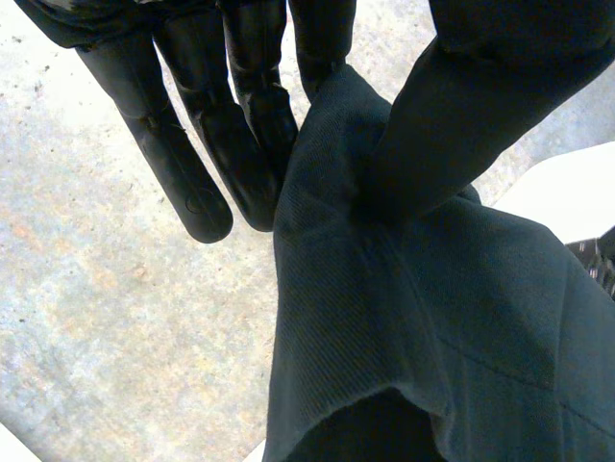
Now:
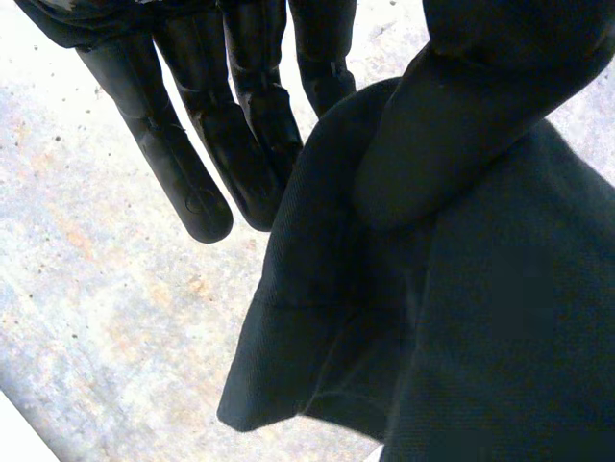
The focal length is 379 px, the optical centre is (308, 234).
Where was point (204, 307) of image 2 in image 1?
[147, 291]
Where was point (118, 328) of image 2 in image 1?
[65, 312]
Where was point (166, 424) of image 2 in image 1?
[114, 395]
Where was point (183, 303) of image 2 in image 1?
[128, 288]
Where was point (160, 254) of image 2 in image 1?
[105, 244]
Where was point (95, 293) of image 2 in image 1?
[41, 280]
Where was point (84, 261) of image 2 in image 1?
[28, 251]
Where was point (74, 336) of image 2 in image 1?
[21, 320]
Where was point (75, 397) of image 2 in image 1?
[24, 375]
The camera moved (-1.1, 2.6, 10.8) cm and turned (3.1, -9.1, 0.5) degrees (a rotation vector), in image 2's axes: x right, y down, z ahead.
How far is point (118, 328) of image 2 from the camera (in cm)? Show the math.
Match in image 1: (65, 312)
Lens distortion: small
Without the rotation = (65, 312) rotated by (-3.1, 9.1, -0.5) degrees = (141, 328)
Shift in x = 141 - 118 = 23 px
Pixels from centre = 141 - 308 = -167 px
Depth = (focal length * move right - pixels from centre * move ahead) / shift = (379 * (-1.1) - (-167) * 10.8) / 23 = (-416.9 - (-1803.6)) / 23 = 1386.7 / 23 = 60.3 cm
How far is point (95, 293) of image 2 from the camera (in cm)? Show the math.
Match in image 1: (41, 280)
Lens distortion: small
Without the rotation = (41, 280) rotated by (-3.1, 9.1, -0.5) degrees = (121, 298)
Shift in x = 121 - 95 = 26 px
Pixels from centre = 121 - 308 = -187 px
Depth = (focal length * move right - pixels from centre * move ahead) / shift = (379 * (-1.1) - (-187) * 10.8) / 26 = (-416.9 - (-2019.6)) / 26 = 1602.7 / 26 = 61.6 cm
